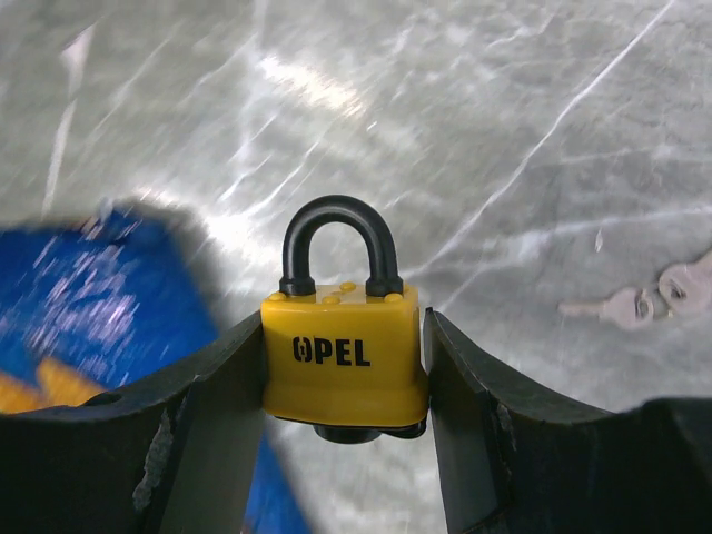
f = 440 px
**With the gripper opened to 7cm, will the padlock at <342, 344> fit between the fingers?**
yes

